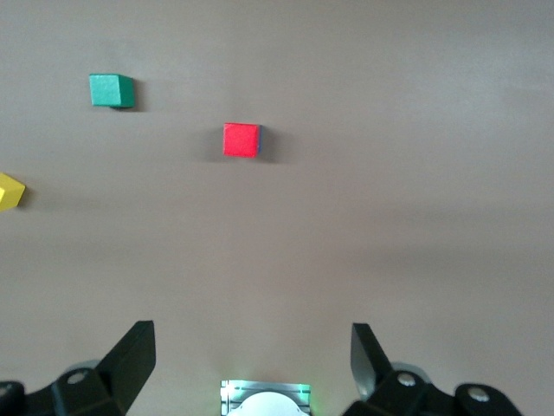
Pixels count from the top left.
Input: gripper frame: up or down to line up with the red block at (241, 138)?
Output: up
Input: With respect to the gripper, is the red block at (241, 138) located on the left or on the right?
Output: left
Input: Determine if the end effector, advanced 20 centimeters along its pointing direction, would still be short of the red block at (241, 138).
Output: yep
